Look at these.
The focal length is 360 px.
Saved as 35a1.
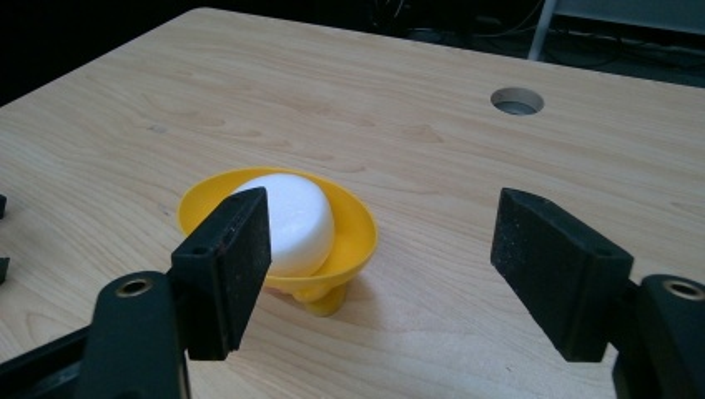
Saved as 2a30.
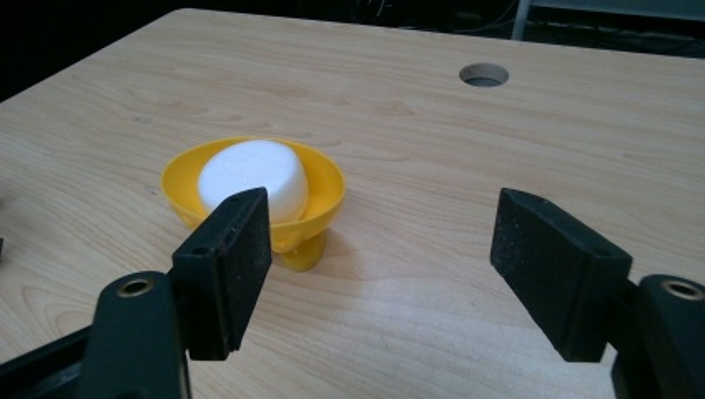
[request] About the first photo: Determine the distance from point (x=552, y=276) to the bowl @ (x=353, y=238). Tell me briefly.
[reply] It comes to 141 mm.
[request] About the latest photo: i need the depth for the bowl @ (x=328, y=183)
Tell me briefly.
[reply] It's 230 mm away.
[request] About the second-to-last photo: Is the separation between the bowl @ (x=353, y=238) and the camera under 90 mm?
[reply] No
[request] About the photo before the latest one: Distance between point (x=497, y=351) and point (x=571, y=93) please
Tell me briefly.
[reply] roughly 283 mm
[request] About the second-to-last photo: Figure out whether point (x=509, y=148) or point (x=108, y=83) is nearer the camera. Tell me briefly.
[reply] Point (x=509, y=148), by the look of it.
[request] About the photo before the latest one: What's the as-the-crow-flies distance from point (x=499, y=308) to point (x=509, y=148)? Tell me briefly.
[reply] Roughly 152 mm.
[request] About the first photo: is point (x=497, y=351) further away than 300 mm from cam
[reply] No
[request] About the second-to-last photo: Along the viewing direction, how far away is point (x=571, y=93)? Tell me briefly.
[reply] Roughly 359 mm.
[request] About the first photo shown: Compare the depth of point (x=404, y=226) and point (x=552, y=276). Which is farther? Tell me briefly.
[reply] I'd go with point (x=404, y=226).
